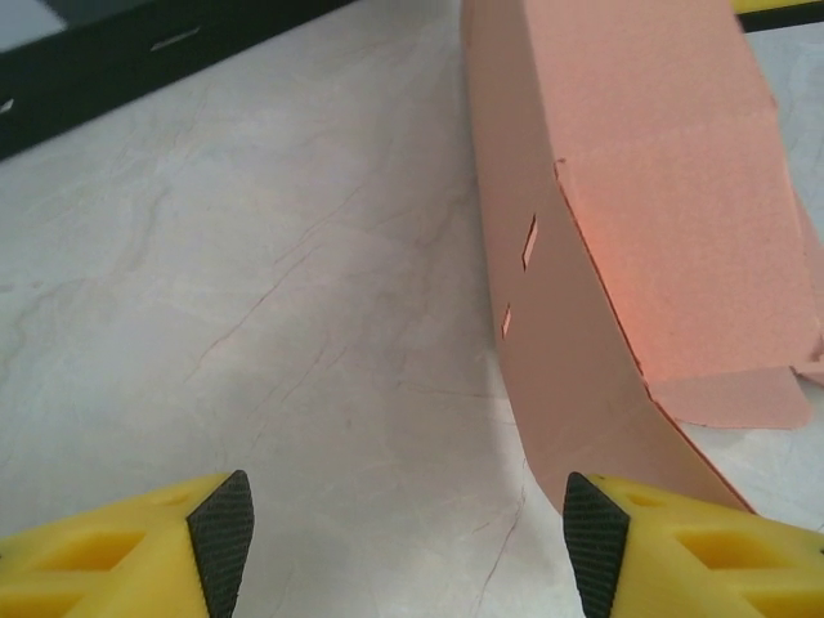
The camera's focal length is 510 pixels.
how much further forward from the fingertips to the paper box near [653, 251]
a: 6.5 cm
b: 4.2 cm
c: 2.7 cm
c
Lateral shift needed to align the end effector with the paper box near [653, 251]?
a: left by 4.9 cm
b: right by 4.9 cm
b
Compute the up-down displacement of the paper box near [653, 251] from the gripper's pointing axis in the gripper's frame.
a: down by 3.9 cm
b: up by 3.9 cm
b
